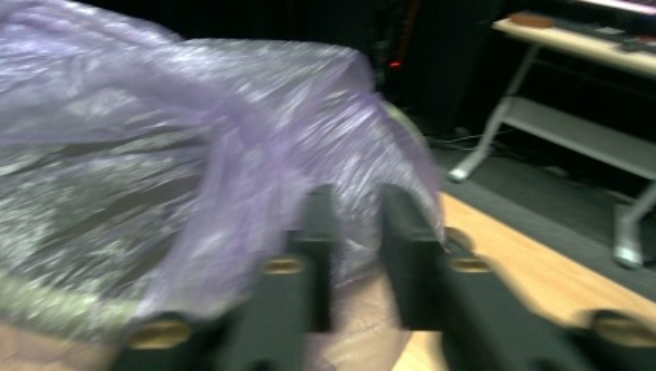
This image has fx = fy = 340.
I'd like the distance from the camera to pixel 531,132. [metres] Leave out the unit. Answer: 1.75
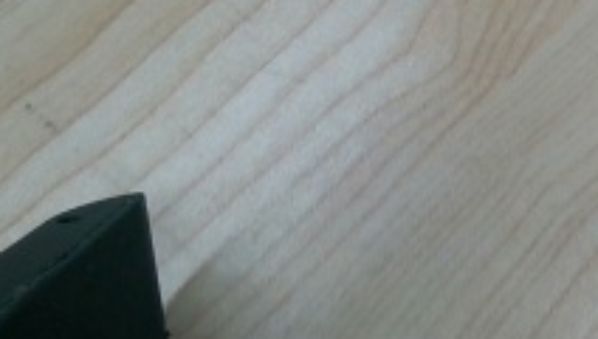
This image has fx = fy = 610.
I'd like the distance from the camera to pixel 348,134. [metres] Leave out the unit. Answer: 0.11
